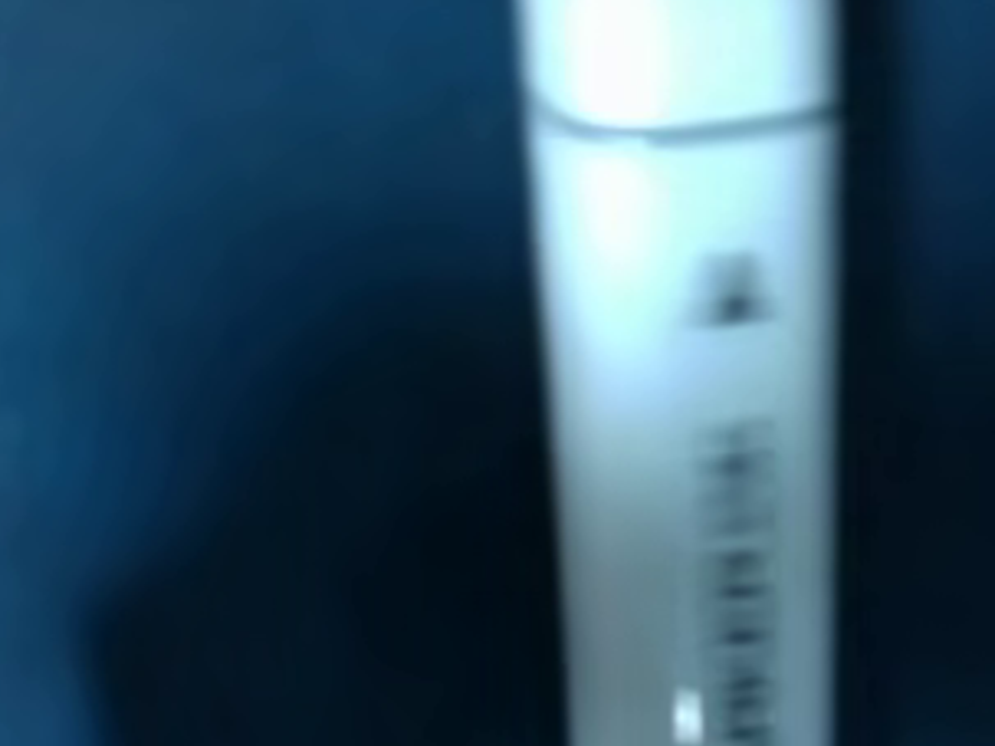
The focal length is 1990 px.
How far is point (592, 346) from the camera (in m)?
0.11
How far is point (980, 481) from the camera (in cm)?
13.3
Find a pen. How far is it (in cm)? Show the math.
Location: (674, 438)
Edges: (545, 405), (834, 395)
Apparent span = sqrt((834 - 545)^2 + (405 - 395)^2) = 289 px
Actual span ≈ 1.7 cm
Distance = focal length * actual span / apparent span = 1990 * 1.7 / 289 = 11.7 cm
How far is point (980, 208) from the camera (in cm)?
12.5
